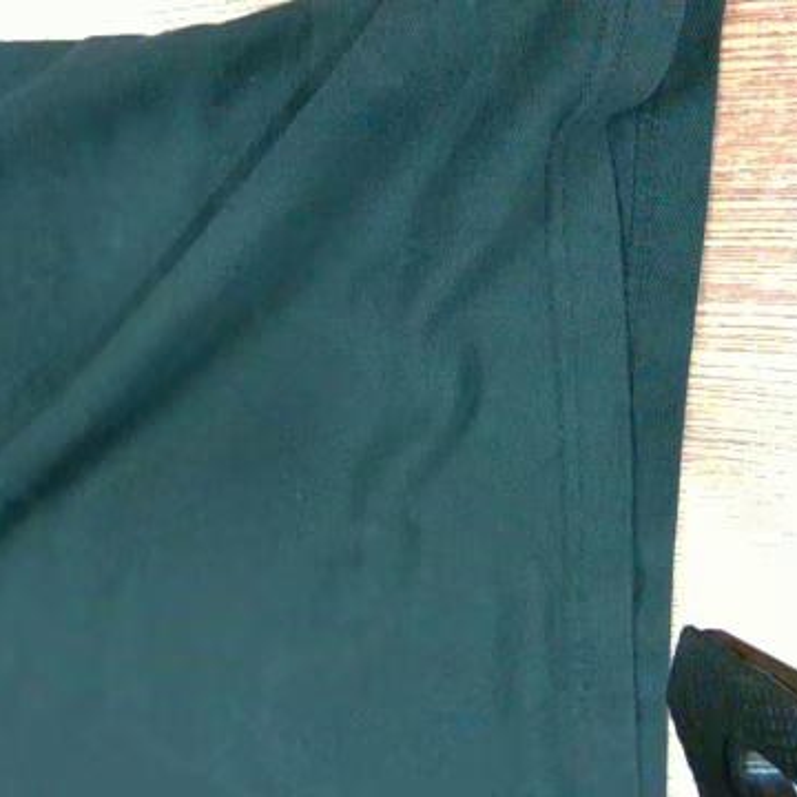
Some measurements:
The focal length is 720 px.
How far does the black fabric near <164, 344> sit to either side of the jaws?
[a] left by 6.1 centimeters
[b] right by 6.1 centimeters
a
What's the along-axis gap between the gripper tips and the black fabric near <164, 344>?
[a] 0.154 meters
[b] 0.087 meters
a
